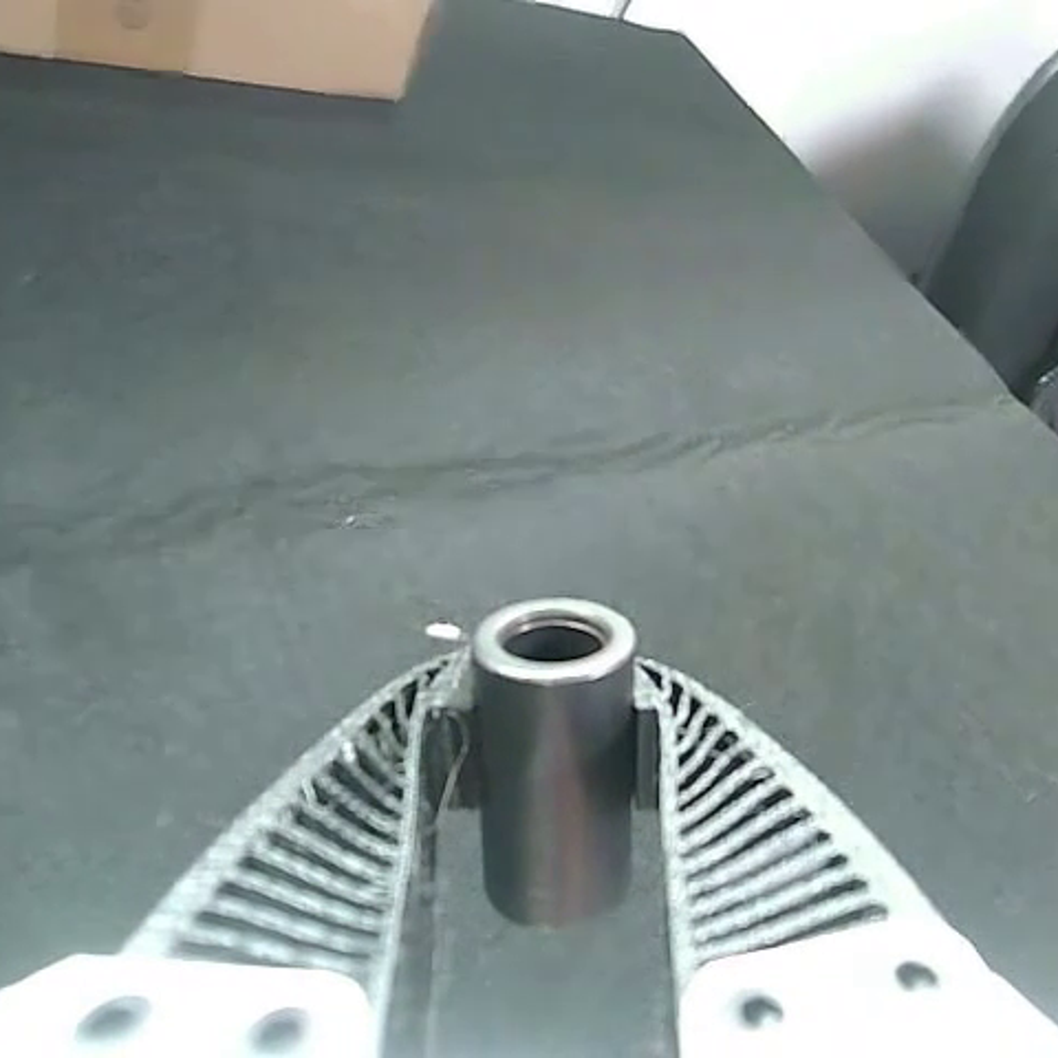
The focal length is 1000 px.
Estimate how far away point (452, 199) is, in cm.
40.6
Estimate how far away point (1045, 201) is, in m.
0.606
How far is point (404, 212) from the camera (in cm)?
38.5
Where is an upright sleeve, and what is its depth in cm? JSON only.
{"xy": [552, 761], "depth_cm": 11.8}
